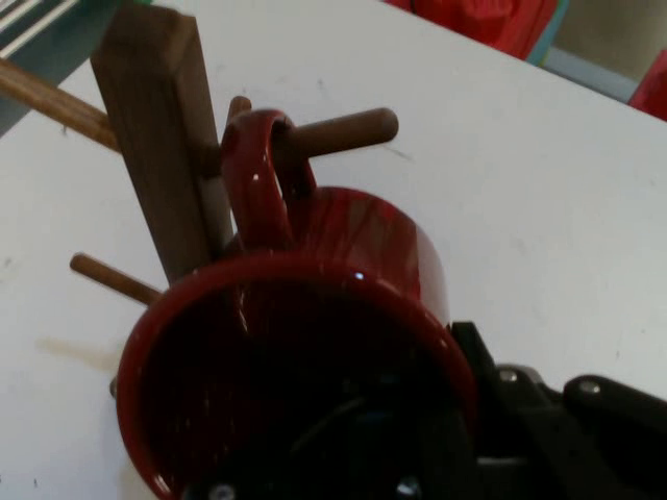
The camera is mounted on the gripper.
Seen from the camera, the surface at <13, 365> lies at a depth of 43.8 cm.
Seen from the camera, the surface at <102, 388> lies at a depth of 43.5 cm.
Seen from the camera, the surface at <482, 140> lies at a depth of 57.7 cm.
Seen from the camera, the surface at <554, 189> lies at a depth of 55.3 cm.
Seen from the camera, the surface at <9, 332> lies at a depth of 45.0 cm.
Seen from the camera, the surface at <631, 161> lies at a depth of 57.5 cm.
